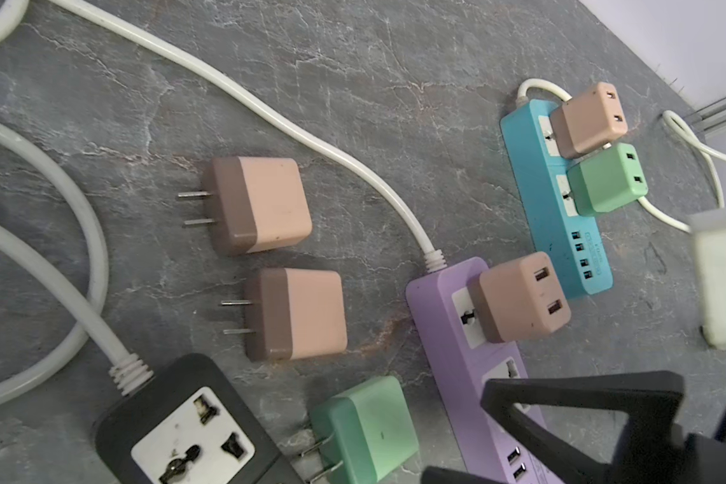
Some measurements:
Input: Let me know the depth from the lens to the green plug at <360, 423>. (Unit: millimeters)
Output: 212 millimeters.
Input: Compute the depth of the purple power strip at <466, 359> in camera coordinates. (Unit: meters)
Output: 0.254 meters.
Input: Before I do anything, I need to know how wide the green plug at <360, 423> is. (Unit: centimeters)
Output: 5.0 centimeters.
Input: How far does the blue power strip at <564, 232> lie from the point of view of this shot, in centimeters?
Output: 34.6 centimeters.
